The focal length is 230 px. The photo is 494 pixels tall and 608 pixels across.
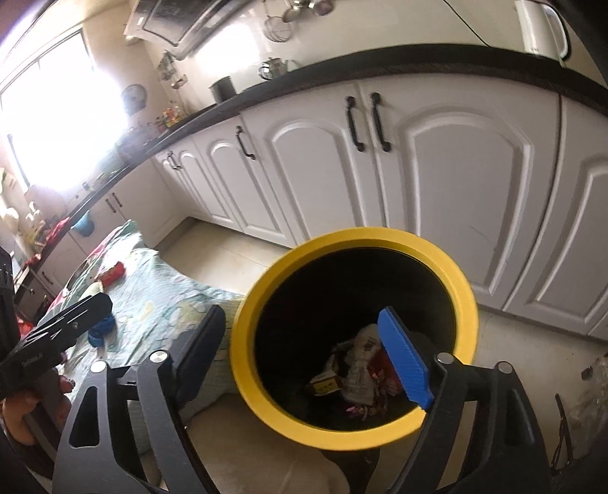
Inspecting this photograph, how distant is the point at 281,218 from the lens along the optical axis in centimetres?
88.6

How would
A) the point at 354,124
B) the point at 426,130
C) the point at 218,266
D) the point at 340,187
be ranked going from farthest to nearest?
the point at 218,266, the point at 340,187, the point at 354,124, the point at 426,130

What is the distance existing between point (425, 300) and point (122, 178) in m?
1.822

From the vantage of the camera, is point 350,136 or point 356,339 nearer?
point 356,339

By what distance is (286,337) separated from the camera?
32.7 centimetres

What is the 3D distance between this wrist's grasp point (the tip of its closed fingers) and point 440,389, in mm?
87

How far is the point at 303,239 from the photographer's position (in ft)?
2.949

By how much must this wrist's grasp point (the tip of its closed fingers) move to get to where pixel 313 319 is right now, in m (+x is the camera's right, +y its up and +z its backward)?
(0.018, -0.077, -0.240)

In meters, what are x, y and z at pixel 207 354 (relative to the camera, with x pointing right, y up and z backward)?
(-0.041, -0.045, -0.088)

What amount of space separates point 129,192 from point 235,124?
3.971 feet

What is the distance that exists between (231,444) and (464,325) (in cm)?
27.5

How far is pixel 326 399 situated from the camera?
0.337m

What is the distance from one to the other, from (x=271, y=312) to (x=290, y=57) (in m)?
1.186

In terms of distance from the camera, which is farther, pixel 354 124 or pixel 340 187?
pixel 340 187

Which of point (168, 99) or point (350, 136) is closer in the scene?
point (350, 136)

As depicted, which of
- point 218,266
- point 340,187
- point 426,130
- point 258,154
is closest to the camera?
point 426,130

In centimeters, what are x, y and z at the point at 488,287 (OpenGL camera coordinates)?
(50.3, -10.3, -47.2)

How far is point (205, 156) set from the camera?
2.962 feet

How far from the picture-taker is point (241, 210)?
1.057 meters

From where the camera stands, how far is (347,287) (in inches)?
14.19

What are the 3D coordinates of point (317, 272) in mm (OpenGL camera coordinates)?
(23, -34, -339)

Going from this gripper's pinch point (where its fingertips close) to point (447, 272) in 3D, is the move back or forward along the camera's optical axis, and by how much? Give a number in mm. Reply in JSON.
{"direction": "forward", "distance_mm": 92}

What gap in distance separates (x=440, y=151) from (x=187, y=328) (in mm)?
494

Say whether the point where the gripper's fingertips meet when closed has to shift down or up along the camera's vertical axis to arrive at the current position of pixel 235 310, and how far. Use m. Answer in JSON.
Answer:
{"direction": "down", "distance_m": 0.045}

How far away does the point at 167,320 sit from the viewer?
0.239 meters

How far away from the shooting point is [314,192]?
668 millimetres

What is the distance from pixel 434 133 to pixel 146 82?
2.461 metres
